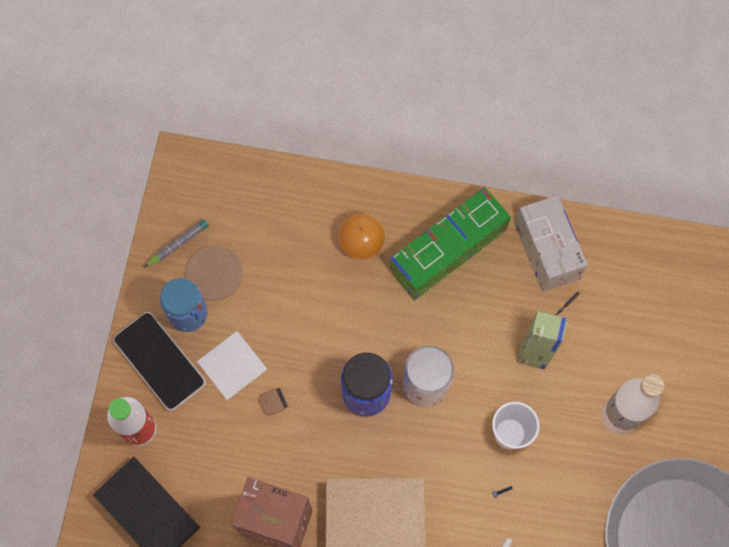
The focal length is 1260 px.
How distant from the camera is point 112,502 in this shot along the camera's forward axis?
1.906 meters

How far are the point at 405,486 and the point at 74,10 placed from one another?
1.641m

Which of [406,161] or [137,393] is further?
[406,161]

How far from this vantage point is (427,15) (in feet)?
9.842

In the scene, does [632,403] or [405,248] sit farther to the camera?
[405,248]

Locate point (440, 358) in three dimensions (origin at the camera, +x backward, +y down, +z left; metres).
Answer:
(-1.883, 0.127, -0.114)

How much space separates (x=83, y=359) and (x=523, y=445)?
48.17 inches

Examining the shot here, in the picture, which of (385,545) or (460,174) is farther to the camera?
(460,174)

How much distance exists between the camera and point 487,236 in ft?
6.555

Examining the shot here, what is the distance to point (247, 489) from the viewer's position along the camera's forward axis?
1.756 metres

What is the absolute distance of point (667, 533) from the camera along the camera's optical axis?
1.913 metres

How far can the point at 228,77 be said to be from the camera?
2.951 metres

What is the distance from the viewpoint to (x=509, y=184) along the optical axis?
2875 mm

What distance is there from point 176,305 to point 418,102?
3.900 ft

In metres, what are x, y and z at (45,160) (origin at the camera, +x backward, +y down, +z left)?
(-2.889, -0.259, 0.734)

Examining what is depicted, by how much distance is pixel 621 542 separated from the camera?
6.263ft

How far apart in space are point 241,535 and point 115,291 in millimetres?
1027
